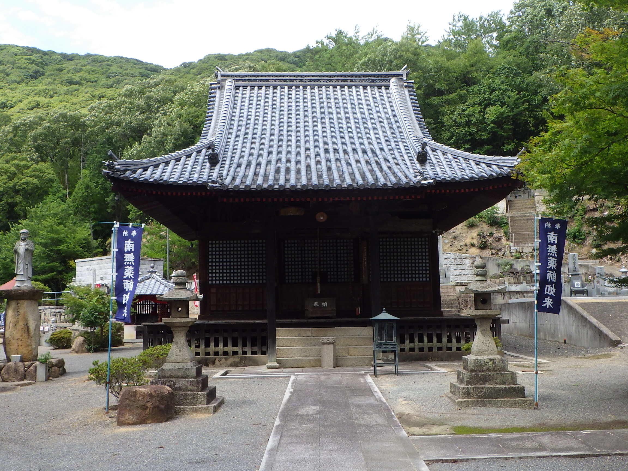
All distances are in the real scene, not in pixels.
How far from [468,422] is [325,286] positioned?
9106 millimetres

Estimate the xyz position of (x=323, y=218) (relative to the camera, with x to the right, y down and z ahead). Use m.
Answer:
(0.26, -0.46, 14.65)

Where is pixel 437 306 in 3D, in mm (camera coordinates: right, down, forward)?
(3691, 2125, 16024)

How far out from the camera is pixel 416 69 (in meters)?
46.7

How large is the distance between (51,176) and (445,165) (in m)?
44.6

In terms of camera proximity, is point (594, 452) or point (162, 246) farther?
point (162, 246)

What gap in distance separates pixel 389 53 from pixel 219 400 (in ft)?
139

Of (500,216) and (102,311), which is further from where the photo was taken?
(500,216)

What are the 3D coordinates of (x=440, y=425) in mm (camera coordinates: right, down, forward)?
(1674, 2525, 7125)

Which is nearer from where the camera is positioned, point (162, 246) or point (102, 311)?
point (102, 311)

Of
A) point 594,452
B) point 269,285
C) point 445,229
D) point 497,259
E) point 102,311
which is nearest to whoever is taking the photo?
point 594,452

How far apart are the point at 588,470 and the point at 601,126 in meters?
4.18

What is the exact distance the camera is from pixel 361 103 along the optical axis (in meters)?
19.2

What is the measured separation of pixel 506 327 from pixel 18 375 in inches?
786

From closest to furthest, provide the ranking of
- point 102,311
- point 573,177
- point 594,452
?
point 594,452
point 573,177
point 102,311

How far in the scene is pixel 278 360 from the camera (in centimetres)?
1346

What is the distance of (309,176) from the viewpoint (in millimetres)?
13929

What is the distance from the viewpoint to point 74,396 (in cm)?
1084

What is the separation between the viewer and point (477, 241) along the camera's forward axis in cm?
4002

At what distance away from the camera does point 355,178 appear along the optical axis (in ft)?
45.0

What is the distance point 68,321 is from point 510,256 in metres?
28.0

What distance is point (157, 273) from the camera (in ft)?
99.5

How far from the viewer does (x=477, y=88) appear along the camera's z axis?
4437 cm
